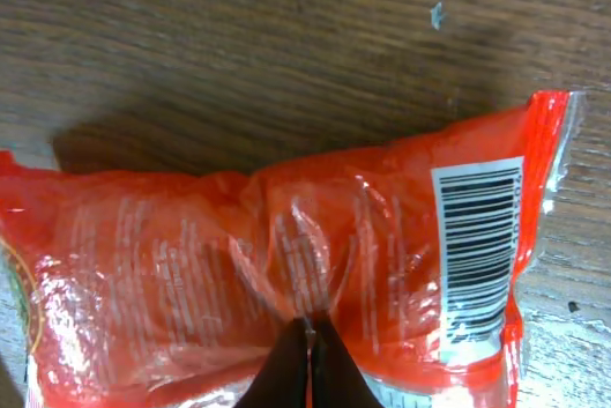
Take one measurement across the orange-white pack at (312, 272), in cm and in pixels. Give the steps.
Real size ≈ 13.7 cm
Edges: (22, 304), (536, 249)
Size in the image = √((536 - 22)² + (304 - 249)²) = 517 px
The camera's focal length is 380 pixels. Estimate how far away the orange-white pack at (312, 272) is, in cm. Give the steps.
Distance from the camera = focal length · real size / size in the image = 380 · 13.7 / 517 = 10.1 cm
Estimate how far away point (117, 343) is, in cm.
10.0
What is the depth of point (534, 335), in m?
0.111
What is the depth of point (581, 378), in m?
0.112
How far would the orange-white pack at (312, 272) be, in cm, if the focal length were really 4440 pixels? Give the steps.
Distance from the camera = focal length · real size / size in the image = 4440 · 13.7 / 517 = 117.7 cm
